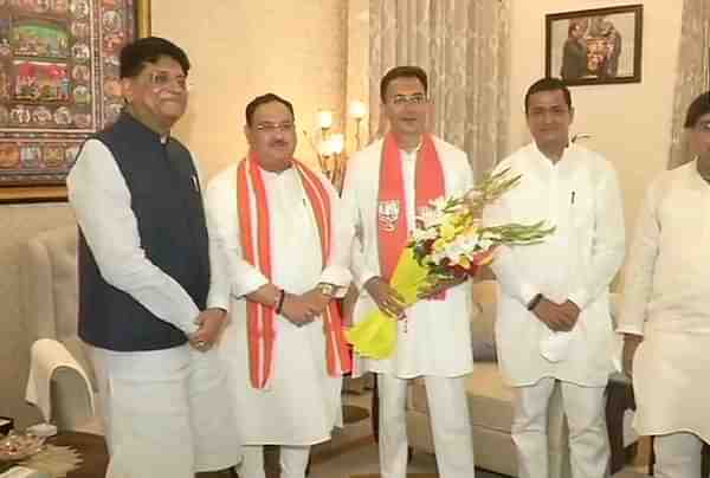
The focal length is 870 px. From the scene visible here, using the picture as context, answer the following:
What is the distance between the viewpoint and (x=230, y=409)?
9.69ft

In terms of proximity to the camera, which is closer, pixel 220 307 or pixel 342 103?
pixel 220 307

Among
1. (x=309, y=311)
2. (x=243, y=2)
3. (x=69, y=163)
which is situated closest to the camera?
(x=309, y=311)

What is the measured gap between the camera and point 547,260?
316 cm

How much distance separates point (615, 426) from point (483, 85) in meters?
3.07

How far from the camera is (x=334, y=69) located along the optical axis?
5730 mm

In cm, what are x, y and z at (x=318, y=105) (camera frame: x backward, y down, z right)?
(-564, -86, -23)

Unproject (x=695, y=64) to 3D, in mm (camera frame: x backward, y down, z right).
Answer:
(-5090, -1016, 1981)

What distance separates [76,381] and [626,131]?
379 cm

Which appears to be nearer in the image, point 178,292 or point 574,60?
point 178,292

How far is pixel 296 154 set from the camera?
552 cm

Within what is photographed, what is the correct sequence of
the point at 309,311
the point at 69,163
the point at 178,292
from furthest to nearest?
the point at 69,163, the point at 309,311, the point at 178,292

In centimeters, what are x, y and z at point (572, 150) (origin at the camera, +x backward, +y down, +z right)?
(-325, -33, 81)

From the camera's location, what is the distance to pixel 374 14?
18.0ft

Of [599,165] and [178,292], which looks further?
[599,165]

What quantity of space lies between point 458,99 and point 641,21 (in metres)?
1.25

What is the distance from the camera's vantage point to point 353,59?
5660 mm

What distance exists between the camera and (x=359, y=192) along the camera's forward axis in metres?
3.35

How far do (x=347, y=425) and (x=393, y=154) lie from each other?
191cm

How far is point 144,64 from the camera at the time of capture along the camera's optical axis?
8.71ft

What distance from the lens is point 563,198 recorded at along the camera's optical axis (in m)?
3.17

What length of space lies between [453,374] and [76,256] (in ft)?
5.81

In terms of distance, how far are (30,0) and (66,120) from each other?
0.56 meters
